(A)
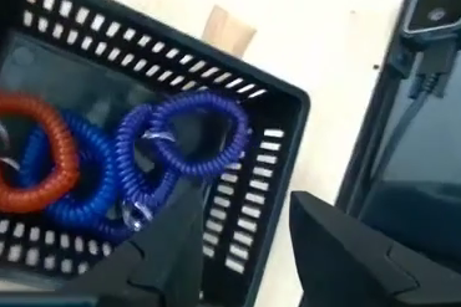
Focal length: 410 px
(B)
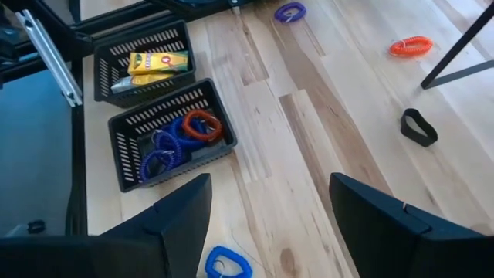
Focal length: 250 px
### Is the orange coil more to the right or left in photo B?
right

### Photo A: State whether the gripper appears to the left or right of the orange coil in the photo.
right

